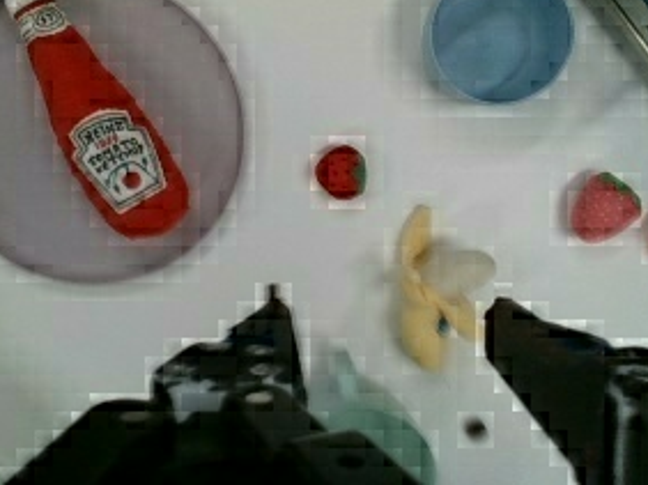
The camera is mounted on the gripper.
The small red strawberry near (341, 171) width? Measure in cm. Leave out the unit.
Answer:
4.0
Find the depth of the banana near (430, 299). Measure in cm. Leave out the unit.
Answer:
57.8
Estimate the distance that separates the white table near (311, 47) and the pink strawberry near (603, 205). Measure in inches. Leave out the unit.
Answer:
10.7
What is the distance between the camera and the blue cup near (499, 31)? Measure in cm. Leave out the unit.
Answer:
59.0
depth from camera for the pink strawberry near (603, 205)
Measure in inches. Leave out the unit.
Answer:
22.8
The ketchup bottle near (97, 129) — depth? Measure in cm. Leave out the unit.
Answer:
52.3
